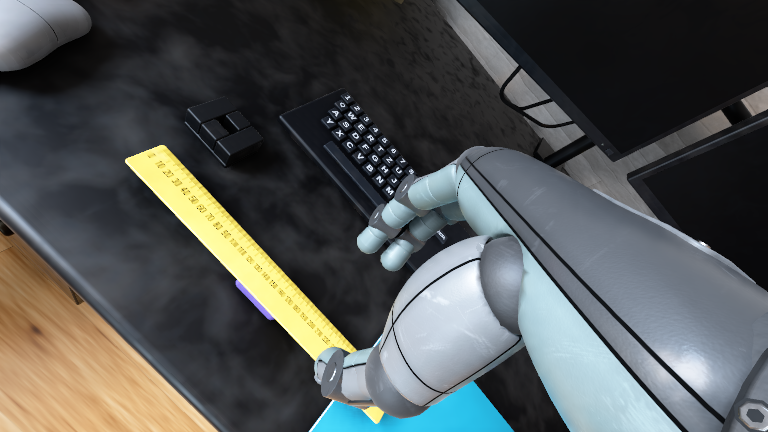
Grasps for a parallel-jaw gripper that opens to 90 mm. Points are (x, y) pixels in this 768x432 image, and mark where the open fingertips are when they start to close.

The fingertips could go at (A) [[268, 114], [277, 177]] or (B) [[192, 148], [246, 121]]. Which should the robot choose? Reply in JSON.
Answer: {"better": "B", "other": "misses"}

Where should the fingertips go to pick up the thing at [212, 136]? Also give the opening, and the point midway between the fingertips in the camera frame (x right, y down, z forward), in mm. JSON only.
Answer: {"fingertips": [[200, 166], [261, 132]], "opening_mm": 83, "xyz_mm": [-159, -72, 349]}

